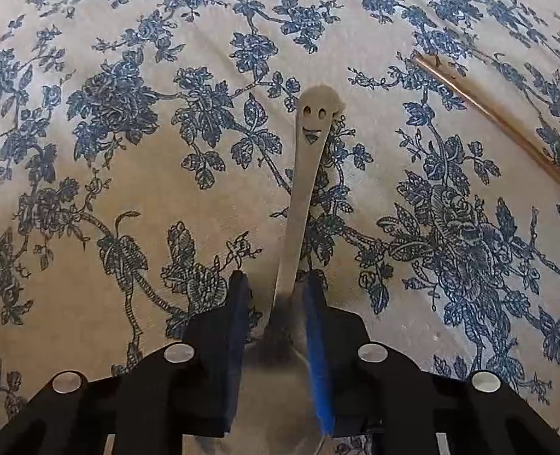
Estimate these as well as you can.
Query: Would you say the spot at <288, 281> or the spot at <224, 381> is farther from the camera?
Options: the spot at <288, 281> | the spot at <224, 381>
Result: the spot at <288, 281>
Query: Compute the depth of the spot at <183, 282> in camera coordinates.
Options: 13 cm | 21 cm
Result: 13 cm
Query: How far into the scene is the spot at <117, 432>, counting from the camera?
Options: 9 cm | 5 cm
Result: 5 cm
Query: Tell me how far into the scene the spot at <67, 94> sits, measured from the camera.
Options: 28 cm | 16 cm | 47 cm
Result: 16 cm
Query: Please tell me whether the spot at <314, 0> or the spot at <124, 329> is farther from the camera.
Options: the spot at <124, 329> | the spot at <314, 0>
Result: the spot at <314, 0>
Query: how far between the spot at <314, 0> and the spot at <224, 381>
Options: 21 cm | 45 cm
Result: 21 cm
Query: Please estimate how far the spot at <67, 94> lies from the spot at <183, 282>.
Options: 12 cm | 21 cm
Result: 12 cm
